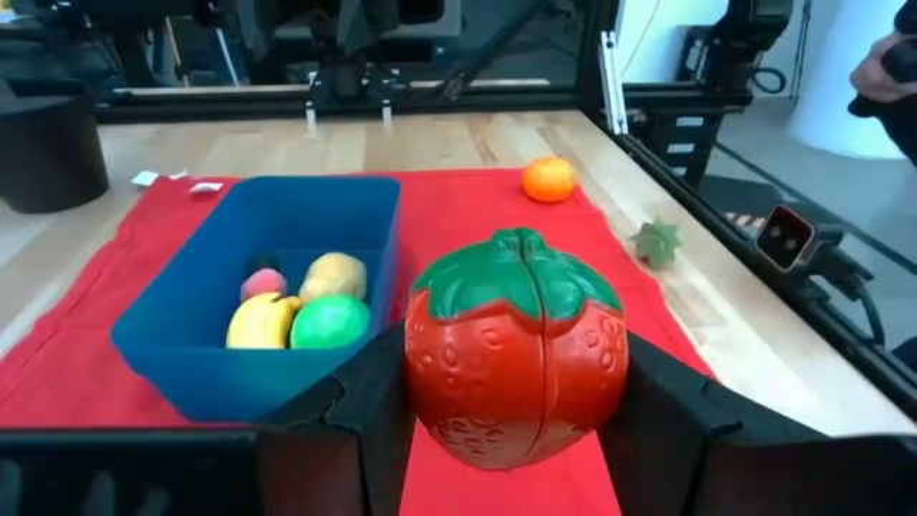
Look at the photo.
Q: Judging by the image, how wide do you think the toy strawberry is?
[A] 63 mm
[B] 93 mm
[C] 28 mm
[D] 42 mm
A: [D] 42 mm
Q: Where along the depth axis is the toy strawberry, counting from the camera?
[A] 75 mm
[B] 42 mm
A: [A] 75 mm
